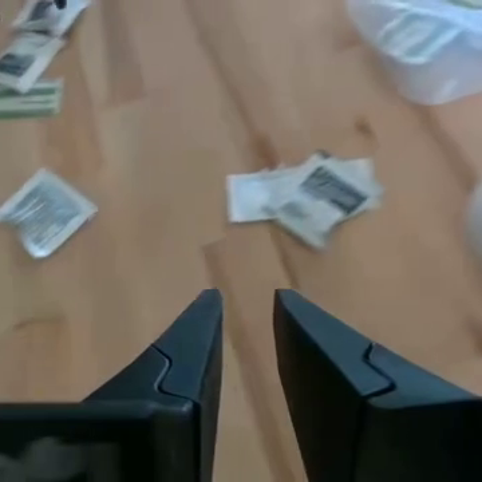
Q: Could a parallel gripper set to 2 cm close around the white printed packet at 48,209? (Y/N)
A: N
Q: Give the depth of the white printed packet at 48,209 relative to the camera. Reply in plain English.
A: 28.8 cm from the camera.
